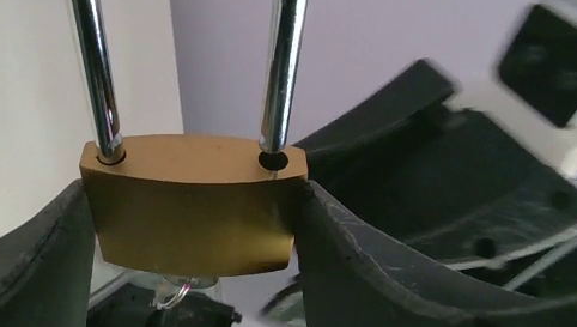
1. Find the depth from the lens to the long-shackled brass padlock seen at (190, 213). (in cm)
12.4 centimeters
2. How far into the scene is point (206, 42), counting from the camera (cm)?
78.5 centimeters
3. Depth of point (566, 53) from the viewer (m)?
0.218 meters
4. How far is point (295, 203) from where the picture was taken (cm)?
13.3 centimeters
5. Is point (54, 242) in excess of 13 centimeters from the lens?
nope
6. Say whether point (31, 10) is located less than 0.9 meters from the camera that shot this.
yep
